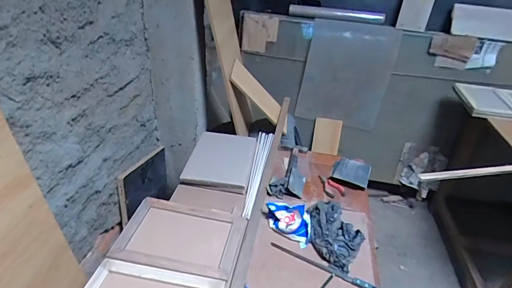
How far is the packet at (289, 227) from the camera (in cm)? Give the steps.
Edges: (266, 218), (310, 218)
Physical size ≈ 12.3 cm
Size in pixels = 310 − 266 = 44 px
Focal length ≈ 330 px
Distance = focal length × physical size ÷ size in pixels = 330 × 12.3 ÷ 44 = 92.3 cm
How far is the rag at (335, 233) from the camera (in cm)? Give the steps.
Edges: (308, 207), (352, 261)
Physical size ≈ 19.0 cm
Size in pixels = √((352 − 308)² + (261 − 207)²) = 70 px
Distance = focal length × physical size ÷ size in pixels = 330 × 19.0 ÷ 70 = 89.6 cm
